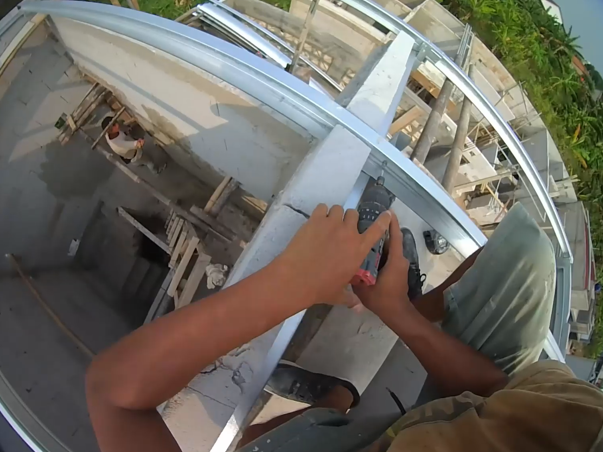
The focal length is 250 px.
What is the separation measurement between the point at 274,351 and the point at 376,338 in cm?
41.7

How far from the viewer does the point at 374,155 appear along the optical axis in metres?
0.460

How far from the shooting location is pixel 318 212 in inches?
11.40

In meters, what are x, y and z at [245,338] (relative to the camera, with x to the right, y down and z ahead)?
(-0.049, 0.098, 0.194)

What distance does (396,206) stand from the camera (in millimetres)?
671

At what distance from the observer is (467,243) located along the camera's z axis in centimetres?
51.4

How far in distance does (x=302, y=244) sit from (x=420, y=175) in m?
0.306

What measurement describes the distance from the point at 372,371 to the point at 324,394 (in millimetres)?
213

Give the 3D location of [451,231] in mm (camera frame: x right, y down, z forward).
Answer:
(356, 13, 505)

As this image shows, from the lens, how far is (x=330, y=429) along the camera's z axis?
0.846ft

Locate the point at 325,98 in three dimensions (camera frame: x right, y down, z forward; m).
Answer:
(0.041, -0.224, 0.390)

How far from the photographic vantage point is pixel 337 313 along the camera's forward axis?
0.599 metres

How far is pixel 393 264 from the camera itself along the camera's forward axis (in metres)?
0.310

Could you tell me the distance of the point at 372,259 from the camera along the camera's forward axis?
300mm

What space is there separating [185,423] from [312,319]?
1.526 feet

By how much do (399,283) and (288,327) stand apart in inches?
6.70

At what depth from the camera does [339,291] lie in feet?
0.818

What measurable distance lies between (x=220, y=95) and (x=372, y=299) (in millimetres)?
797
